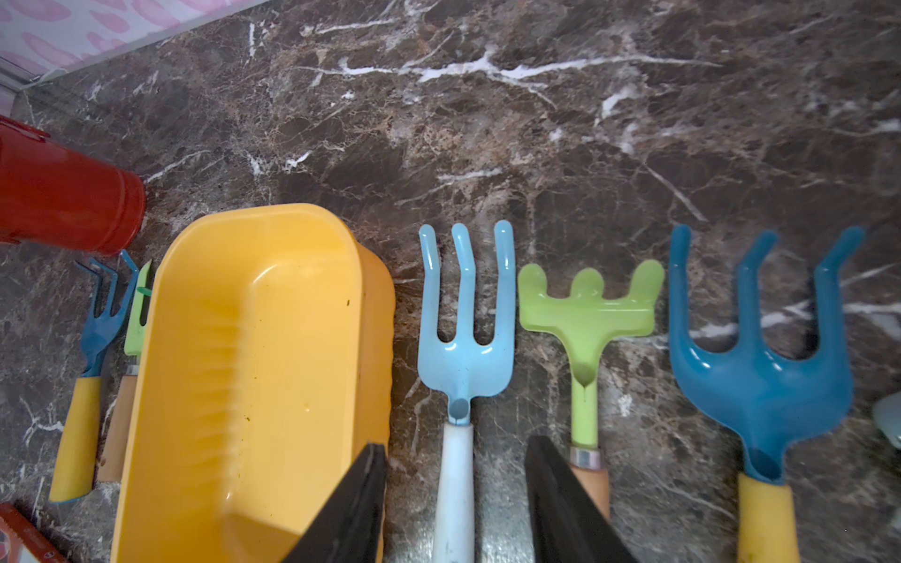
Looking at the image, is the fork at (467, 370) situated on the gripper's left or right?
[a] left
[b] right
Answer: b
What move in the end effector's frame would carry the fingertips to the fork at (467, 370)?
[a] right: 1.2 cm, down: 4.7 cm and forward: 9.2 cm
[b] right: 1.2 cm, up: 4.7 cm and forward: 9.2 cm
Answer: a
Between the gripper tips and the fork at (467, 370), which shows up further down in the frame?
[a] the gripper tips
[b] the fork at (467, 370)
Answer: a
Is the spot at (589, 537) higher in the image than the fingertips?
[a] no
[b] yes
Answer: a
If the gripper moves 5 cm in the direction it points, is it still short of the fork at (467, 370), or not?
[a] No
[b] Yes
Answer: b
